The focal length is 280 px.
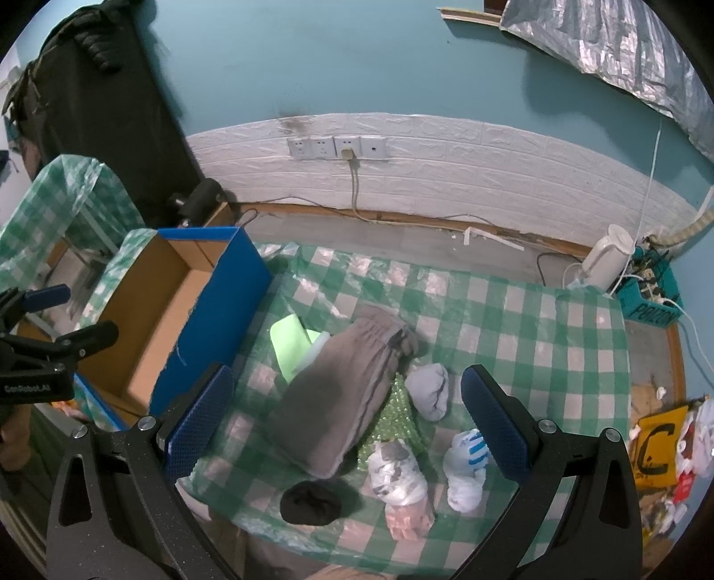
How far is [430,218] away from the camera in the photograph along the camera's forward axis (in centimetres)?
92.1

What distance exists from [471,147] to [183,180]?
43.11 inches

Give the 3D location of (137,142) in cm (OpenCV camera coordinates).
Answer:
(-75.8, -53.6, 68.2)

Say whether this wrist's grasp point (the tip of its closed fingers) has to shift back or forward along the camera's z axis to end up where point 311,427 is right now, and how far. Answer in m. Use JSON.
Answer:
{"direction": "forward", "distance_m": 0.138}

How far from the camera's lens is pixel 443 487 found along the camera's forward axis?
235 mm

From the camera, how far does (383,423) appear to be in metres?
0.284

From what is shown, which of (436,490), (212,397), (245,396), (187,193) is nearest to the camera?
(212,397)

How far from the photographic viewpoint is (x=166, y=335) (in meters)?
0.406

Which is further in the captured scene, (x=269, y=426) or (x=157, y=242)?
(x=157, y=242)

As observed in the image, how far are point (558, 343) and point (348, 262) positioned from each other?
0.337 meters

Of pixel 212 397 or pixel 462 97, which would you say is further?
pixel 462 97

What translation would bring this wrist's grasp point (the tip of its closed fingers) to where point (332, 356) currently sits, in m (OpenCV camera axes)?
(-0.015, 0.038, 0.170)

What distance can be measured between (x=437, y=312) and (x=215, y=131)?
3.325 feet

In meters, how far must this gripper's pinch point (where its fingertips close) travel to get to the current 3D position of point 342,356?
0.170

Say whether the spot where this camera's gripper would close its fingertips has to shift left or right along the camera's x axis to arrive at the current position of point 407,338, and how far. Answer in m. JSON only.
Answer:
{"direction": "right", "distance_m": 0.068}

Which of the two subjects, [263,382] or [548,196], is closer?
[263,382]

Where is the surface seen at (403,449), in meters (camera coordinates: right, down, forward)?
(0.060, 0.163, 0.243)

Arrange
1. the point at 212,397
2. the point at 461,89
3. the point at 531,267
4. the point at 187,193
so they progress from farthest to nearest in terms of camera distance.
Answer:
the point at 187,193 > the point at 531,267 > the point at 461,89 > the point at 212,397

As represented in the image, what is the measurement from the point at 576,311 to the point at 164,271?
0.711 meters

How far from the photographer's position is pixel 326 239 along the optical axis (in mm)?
992

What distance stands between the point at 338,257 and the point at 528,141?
0.643m

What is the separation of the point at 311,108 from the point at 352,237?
0.471m

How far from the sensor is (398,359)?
0.996 ft

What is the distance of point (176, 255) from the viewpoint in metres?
0.466

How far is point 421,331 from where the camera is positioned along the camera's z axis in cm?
35.0

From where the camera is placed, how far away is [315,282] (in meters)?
0.401

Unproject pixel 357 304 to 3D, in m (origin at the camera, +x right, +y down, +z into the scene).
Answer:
(0.017, 0.022, 0.381)
